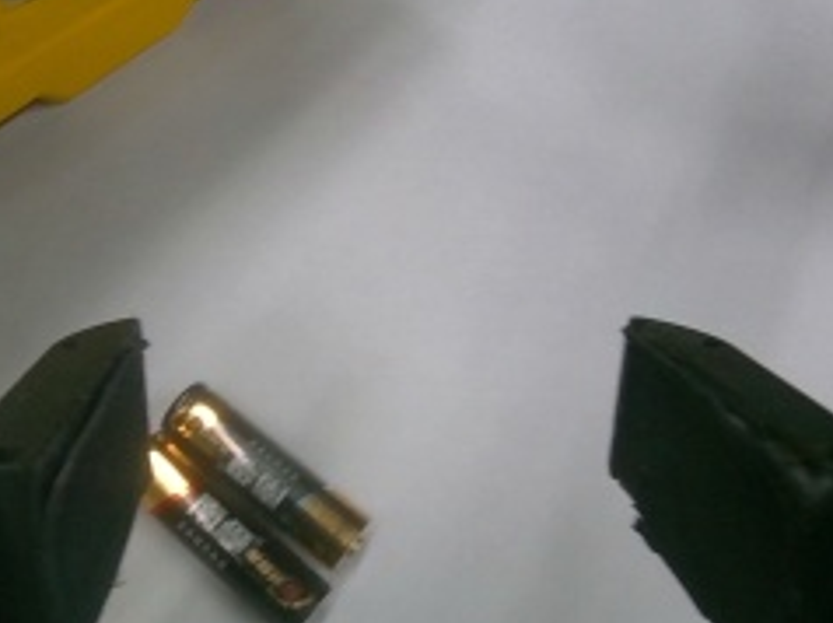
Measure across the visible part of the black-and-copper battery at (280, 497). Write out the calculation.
Real size ≈ 4.7 cm
Edge pixels: (173, 410), (347, 551)
Apparent size = √((347 − 173)² + (551 − 410)²) = 224 px
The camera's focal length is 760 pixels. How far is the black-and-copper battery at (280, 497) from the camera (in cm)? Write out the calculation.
Depth = focal length × real size / apparent size = 760 × 4.7 / 224 = 15.9 cm
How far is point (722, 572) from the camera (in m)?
0.080
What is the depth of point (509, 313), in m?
0.207
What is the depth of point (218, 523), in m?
0.152
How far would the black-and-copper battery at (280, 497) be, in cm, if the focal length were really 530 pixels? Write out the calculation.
Depth = focal length × real size / apparent size = 530 × 4.7 / 224 = 11.1 cm
